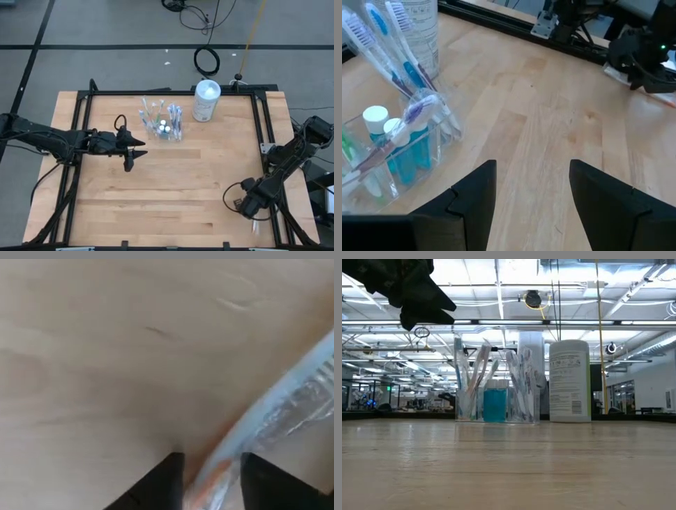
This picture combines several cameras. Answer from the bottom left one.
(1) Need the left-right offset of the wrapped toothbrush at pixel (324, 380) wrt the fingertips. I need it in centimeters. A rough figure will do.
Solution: It's 3 cm right.
